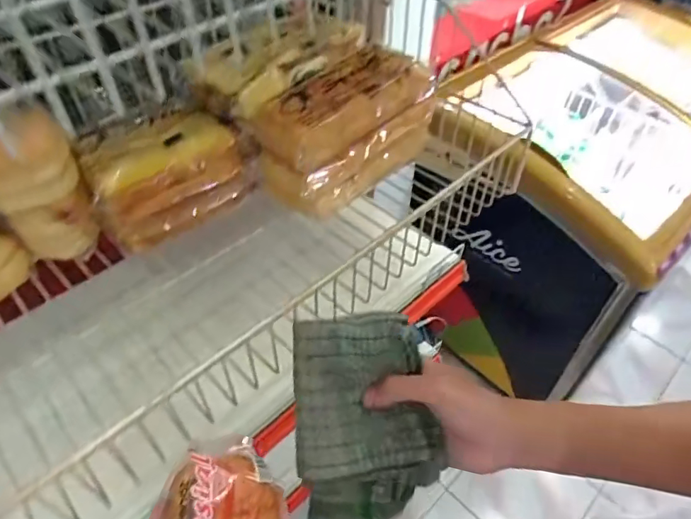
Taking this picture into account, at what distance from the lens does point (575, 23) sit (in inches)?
57.14

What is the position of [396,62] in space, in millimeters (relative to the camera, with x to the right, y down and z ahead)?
(62, -243, 599)

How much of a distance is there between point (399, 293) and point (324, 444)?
424 mm

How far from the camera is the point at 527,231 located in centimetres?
110.6

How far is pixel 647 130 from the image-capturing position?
1.515 meters

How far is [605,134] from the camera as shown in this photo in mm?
1511

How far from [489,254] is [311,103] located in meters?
0.745

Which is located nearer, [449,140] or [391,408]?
[391,408]

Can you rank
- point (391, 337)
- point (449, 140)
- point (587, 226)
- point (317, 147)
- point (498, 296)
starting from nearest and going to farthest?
point (391, 337) < point (317, 147) < point (587, 226) < point (449, 140) < point (498, 296)

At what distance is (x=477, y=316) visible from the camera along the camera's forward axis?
4.417ft

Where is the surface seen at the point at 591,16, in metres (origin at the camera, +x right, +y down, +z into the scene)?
(0.746, -0.735, 1.472)

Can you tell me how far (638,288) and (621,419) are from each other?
0.687 m

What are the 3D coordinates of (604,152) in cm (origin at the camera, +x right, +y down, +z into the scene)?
(81.4, -33.6, 152.4)

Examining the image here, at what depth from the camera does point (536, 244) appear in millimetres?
1119

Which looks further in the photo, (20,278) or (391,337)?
(20,278)

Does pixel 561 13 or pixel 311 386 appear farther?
pixel 561 13

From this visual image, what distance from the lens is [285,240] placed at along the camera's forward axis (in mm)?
590

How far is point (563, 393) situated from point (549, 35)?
3.260ft

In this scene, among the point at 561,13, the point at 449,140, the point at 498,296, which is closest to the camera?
the point at 449,140

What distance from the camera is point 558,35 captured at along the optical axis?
142.3 centimetres

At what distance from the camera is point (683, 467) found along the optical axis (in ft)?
1.189

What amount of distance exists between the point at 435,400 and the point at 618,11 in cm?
157.4

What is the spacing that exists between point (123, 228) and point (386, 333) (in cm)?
36.2
